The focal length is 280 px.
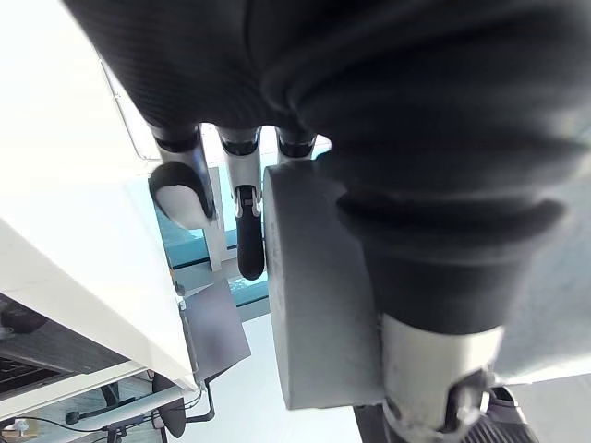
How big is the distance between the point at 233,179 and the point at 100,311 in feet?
0.731

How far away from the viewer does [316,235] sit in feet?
0.245

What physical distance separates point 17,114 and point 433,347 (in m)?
0.290

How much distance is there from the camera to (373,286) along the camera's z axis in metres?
0.071

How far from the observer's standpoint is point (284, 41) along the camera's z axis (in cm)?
4.7

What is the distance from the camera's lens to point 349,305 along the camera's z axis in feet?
0.243

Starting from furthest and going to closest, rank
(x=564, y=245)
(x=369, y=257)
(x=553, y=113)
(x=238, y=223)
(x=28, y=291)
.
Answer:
(x=28, y=291)
(x=238, y=223)
(x=564, y=245)
(x=369, y=257)
(x=553, y=113)

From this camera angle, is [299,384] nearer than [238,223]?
Yes

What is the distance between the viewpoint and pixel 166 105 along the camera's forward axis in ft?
0.240

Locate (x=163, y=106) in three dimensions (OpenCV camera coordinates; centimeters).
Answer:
(-3.7, -3.2, 7.4)

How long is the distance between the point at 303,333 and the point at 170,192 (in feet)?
0.250

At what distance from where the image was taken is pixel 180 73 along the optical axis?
0.204ft

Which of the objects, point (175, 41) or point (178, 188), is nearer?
point (175, 41)

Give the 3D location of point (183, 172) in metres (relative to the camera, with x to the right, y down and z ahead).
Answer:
(-0.047, -0.021, 0.108)

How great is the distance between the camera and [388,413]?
0.078m

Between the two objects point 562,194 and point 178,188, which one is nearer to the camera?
point 562,194

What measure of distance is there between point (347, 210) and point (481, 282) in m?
0.029

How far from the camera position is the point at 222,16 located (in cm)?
4.9

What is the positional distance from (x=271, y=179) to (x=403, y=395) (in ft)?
0.226

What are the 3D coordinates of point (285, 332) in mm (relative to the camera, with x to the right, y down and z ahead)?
(-5, 29, 76)

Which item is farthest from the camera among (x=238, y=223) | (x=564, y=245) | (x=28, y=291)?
(x=28, y=291)

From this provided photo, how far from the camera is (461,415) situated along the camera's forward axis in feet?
0.228

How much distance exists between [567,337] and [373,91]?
0.327ft
